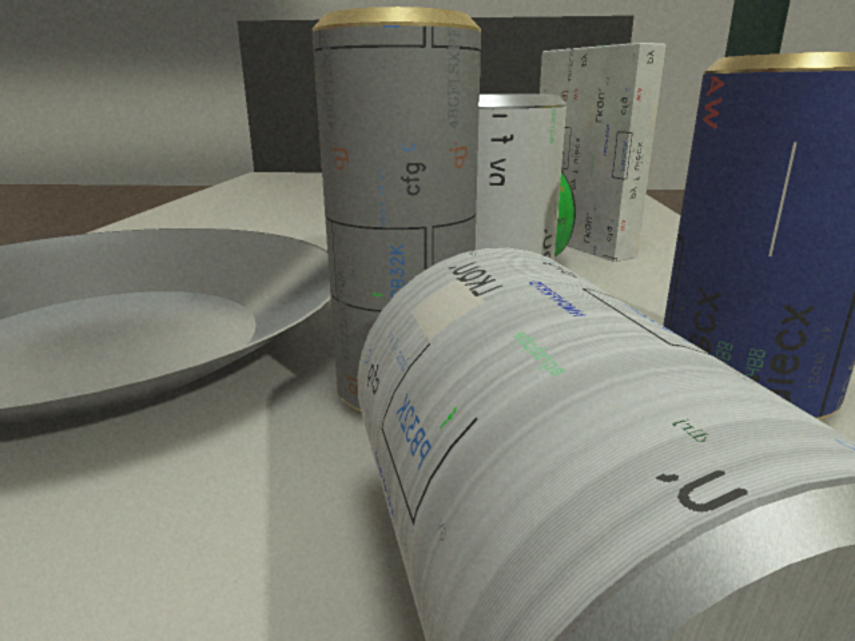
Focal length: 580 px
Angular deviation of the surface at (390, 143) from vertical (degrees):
0
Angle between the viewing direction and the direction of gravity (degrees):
68
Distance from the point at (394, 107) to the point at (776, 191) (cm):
12.0
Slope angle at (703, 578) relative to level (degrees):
51
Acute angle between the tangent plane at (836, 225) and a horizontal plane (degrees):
90
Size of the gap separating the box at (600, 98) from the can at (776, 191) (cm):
14.8
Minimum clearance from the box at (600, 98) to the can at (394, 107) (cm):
20.4
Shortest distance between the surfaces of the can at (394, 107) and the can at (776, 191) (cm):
7.7
